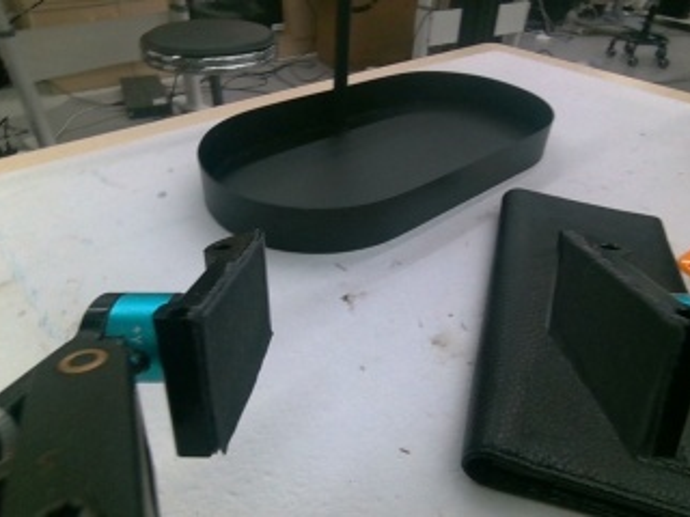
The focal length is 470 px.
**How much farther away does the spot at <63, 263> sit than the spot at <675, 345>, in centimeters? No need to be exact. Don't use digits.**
Nineteen centimetres.

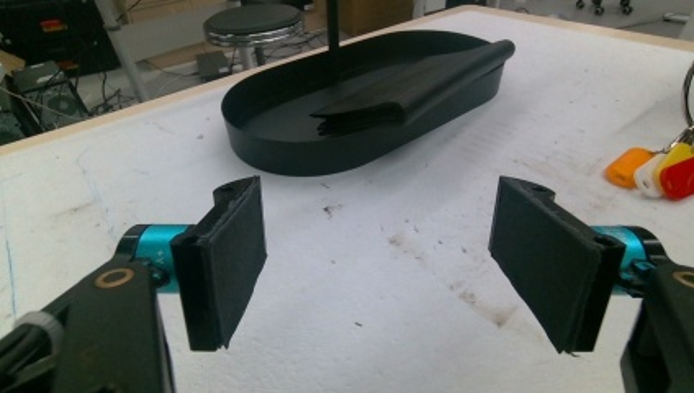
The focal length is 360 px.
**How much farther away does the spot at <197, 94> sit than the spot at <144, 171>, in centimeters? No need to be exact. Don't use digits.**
Eleven centimetres.

